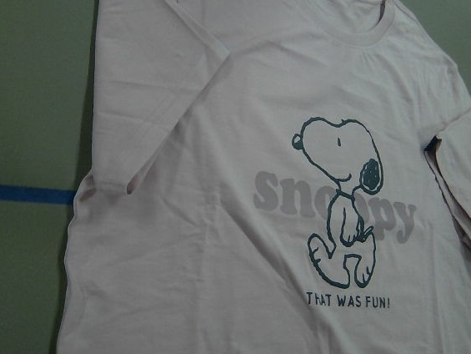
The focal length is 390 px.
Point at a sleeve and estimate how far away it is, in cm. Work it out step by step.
Position in the image: (157, 58)
Opposite edges: (95, 78), (208, 82)
Apparent size = √((208 - 95)² + (82 - 78)²) = 113 px
Real size ≈ 9.7 cm
Distance = focal length · real size / apparent size = 390 · 9.7 / 113 = 33.5 cm
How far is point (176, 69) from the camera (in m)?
0.326
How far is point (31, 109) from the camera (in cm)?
26.7
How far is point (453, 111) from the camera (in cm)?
50.6
